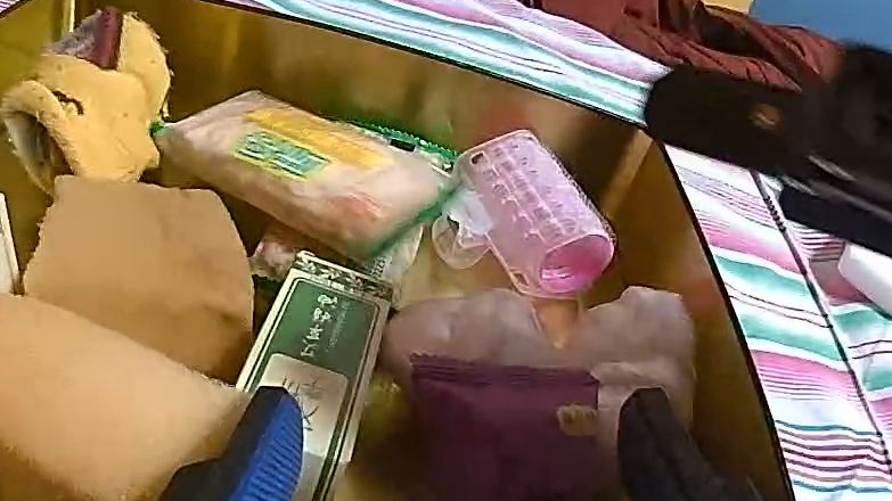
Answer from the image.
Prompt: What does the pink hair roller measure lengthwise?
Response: 7.1 cm.

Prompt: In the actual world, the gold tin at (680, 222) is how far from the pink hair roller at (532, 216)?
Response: 5.5 cm.

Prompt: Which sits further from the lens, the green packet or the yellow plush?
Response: The yellow plush.

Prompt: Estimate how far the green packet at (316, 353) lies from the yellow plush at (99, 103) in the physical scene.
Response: 12.3 cm.

